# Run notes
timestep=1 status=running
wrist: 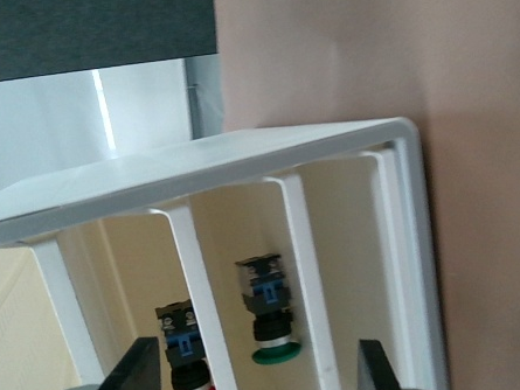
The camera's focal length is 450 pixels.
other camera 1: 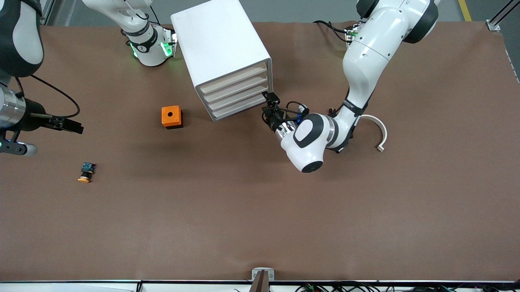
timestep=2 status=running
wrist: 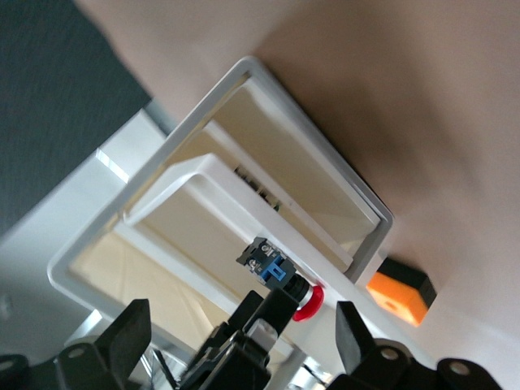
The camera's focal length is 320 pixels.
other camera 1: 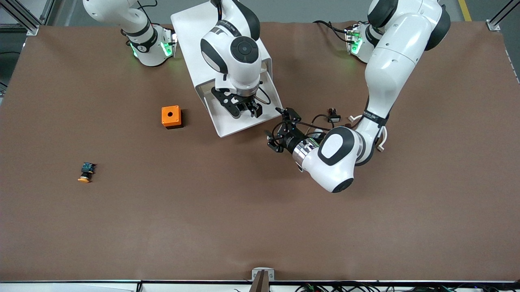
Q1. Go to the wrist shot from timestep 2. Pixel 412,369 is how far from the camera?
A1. 10.1cm, roughly.

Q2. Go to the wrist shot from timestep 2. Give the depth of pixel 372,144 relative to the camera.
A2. 33.1cm, roughly.

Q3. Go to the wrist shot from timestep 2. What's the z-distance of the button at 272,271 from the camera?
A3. That's 24.6cm.

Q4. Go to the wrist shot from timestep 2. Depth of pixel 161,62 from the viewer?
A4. Roughly 53.6cm.

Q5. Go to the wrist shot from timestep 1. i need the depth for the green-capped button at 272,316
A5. Roughly 33.7cm from the viewpoint.

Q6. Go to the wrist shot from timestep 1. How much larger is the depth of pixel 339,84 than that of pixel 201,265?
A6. 11.9cm behind.

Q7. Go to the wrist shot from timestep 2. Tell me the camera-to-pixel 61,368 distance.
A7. Roughly 9.6cm.

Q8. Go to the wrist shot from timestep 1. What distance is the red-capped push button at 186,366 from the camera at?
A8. The depth is 34.3cm.

